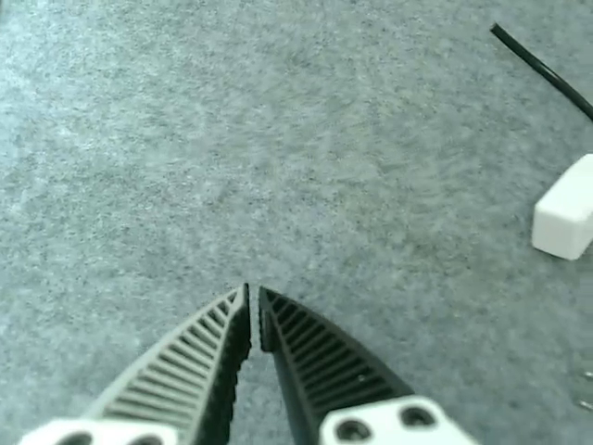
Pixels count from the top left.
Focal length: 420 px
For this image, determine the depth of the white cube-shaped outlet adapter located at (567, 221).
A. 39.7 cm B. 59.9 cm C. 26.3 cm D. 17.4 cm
D. 17.4 cm
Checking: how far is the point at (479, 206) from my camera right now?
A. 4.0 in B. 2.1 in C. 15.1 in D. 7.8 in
D. 7.8 in
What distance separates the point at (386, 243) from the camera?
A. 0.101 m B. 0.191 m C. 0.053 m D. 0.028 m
B. 0.191 m
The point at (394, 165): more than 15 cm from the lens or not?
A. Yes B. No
A. Yes
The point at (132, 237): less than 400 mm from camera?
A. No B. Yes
B. Yes
